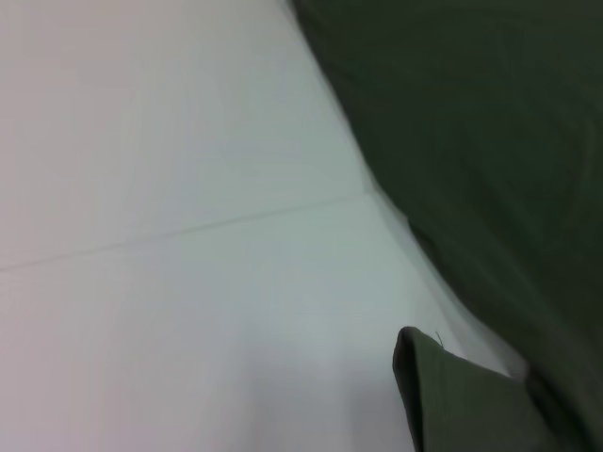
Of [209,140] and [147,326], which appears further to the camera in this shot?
[209,140]

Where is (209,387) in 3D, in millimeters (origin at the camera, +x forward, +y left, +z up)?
(287, 43, -79)

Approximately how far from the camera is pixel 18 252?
348 millimetres

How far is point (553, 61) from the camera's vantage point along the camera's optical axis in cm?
42.7

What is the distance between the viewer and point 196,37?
1.567 ft

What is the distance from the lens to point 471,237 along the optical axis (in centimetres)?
33.0

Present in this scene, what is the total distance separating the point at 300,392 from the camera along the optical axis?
283 mm

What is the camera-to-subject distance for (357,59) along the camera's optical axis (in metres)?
0.441

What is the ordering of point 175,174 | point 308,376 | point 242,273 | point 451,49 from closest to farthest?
point 308,376, point 242,273, point 175,174, point 451,49

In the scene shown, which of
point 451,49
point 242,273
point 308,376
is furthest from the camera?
point 451,49

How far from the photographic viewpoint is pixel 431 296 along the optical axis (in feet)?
1.023

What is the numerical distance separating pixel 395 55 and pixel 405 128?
8.2cm

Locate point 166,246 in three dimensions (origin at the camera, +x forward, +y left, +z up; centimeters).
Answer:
(34.4, 7.7, -1.0)

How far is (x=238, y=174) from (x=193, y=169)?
0.032m

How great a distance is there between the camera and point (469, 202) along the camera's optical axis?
34.7 cm

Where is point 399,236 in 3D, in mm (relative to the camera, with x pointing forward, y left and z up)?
(338, -61, -4)

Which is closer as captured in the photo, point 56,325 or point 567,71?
point 56,325

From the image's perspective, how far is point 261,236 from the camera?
0.345 metres

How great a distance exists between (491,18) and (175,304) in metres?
0.340

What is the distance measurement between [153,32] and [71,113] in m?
0.109

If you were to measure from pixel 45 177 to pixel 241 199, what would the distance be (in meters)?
0.135

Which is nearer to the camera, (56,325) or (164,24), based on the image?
(56,325)

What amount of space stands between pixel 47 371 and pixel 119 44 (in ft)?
0.950
